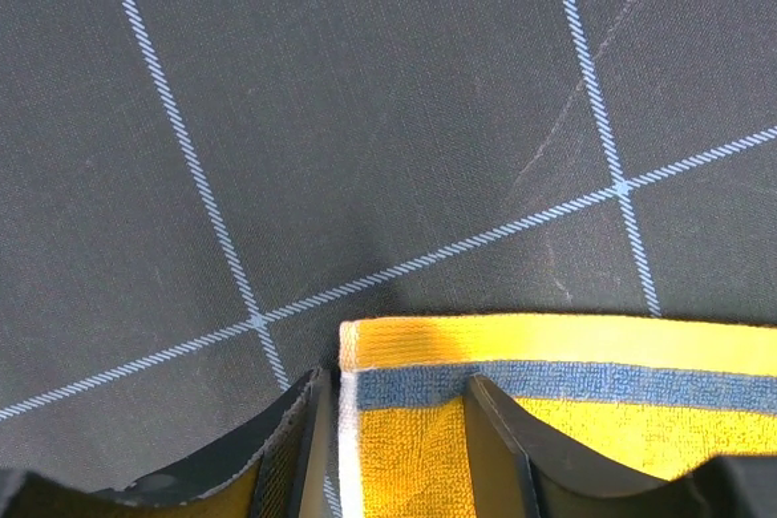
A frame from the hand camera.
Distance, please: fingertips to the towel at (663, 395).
about 0.076 metres

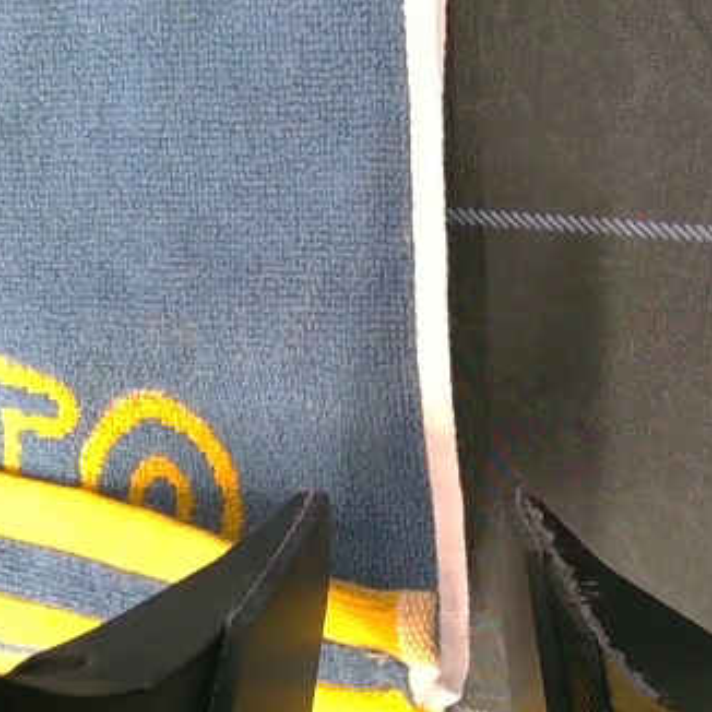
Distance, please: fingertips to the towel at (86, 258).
about 0.083 metres

